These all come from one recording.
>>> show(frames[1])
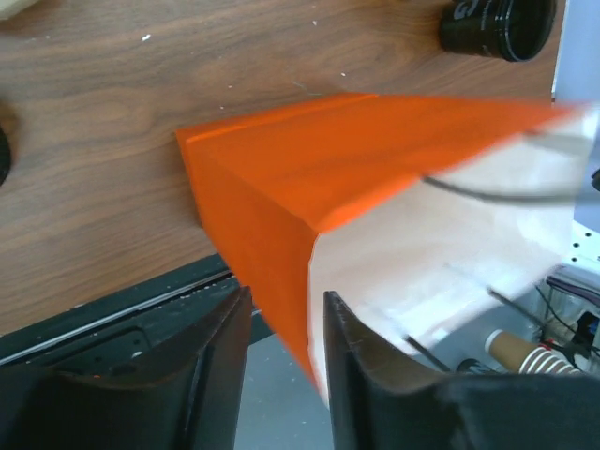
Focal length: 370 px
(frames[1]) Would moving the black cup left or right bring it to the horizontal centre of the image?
left
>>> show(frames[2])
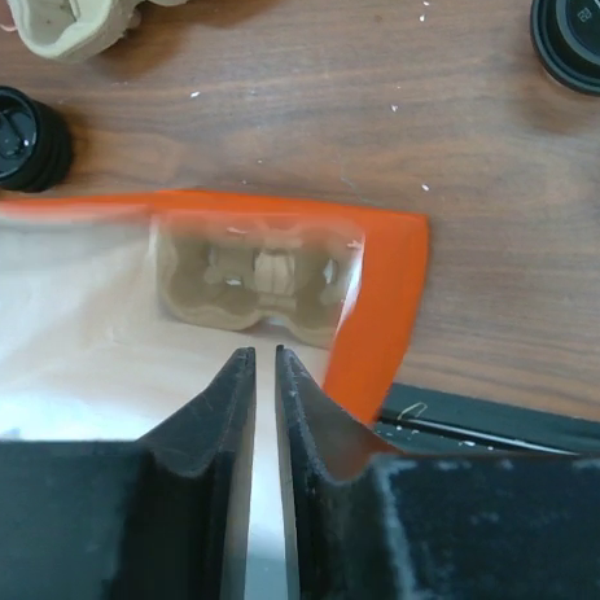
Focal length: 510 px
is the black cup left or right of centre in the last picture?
left
